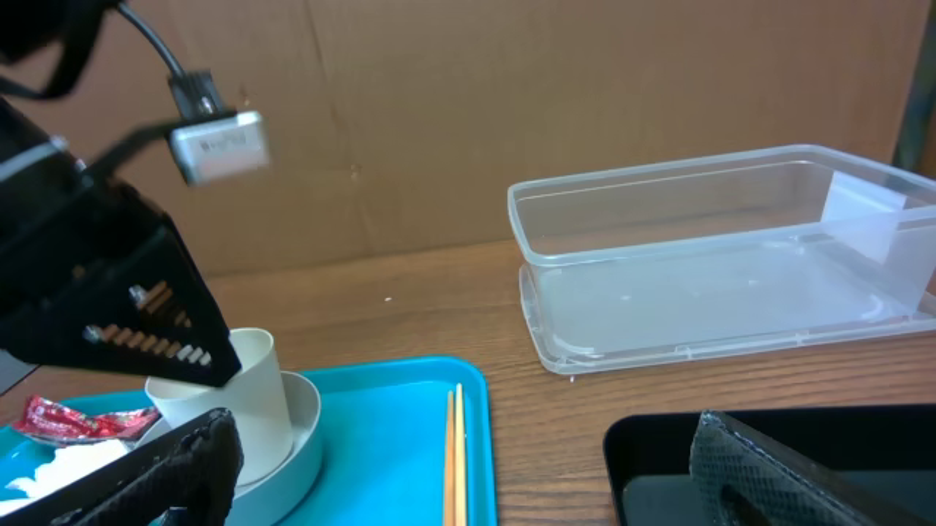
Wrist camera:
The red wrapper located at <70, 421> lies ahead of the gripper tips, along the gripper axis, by 21.1 centimeters.
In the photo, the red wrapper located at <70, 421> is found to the left of the gripper.
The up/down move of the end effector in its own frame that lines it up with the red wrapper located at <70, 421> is 19.8 centimeters down.
